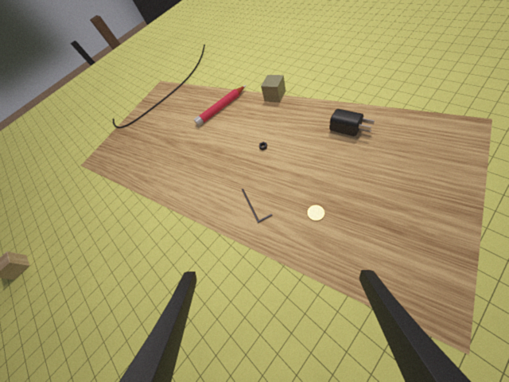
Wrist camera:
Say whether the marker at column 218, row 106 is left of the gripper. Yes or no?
yes
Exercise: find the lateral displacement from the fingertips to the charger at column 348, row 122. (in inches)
4.8 to the right
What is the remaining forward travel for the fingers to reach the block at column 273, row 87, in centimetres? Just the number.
34.1
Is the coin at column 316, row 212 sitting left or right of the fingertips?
right
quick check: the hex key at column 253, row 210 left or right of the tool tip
left
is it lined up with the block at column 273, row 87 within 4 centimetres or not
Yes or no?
no
